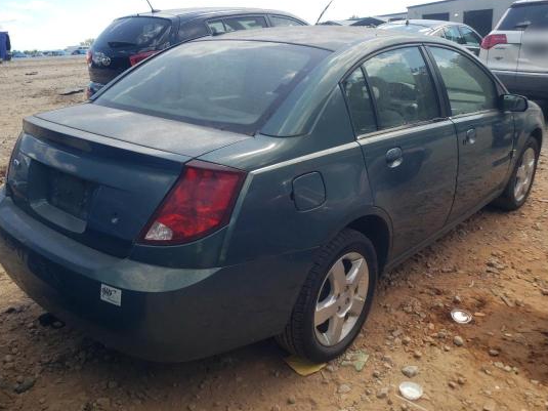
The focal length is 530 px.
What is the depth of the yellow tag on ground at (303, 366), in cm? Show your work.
Endpoints: (285, 359), (324, 368)
Real span ≈ 20.0 cm
Span in the image = √((324 − 285)² + (368 − 359)²) = 40 px
Distance = focal length × real span ÷ span in the image = 530 × 20.0 ÷ 40 = 265.0 cm
